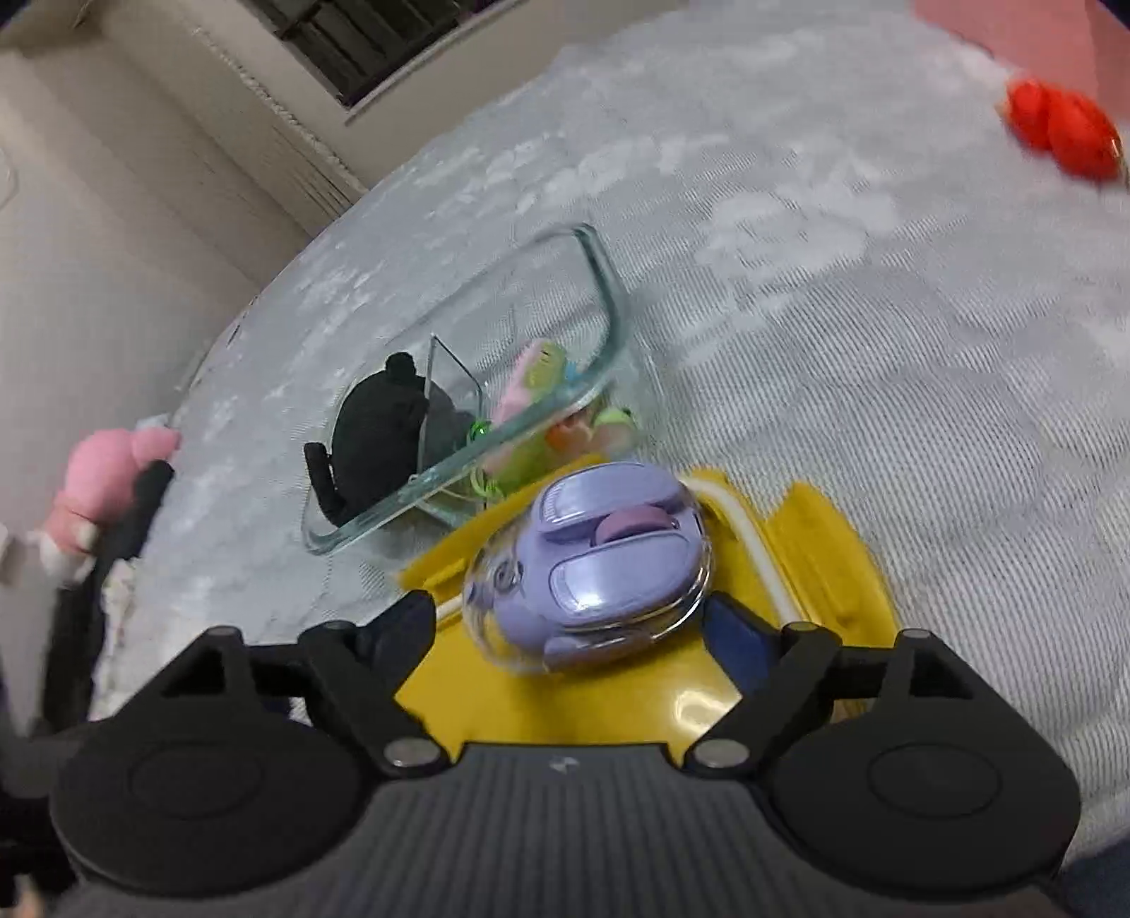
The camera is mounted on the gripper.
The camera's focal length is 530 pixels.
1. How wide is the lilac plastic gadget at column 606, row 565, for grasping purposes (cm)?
approximately 6 cm
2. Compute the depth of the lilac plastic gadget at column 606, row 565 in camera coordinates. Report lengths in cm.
approximately 16 cm
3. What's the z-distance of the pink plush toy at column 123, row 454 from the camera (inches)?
approximately 34 in
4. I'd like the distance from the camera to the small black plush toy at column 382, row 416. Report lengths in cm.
approximately 25 cm
